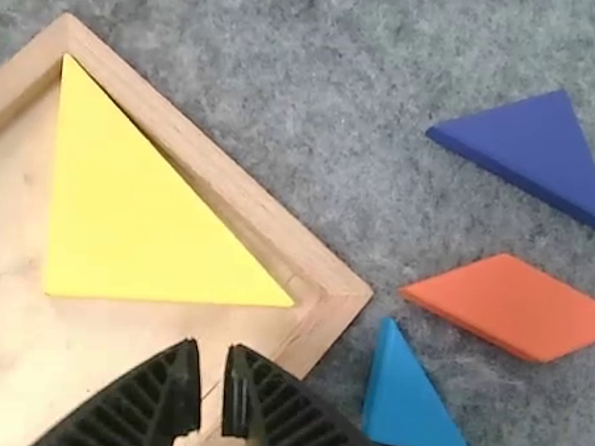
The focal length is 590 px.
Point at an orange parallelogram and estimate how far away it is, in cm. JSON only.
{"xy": [517, 307], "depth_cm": 17.7}
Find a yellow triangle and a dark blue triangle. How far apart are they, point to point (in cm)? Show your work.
Yellow triangle: pixel (136, 220), depth: about 16.4 cm
Dark blue triangle: pixel (531, 148), depth: about 18.7 cm
Offset across the image: about 12.2 cm
Depth offset = 18.7 - 16.4 = 2.3 cm
Total distance = sqrt(offset across the image^2 + depth offset^2) = sqrt(12.2^2 + 2.3^2) = 12.4 cm
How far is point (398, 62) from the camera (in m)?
0.195
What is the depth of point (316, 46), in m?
0.191
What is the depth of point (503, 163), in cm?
18.6
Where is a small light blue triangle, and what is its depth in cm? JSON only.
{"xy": [406, 399], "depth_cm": 16.8}
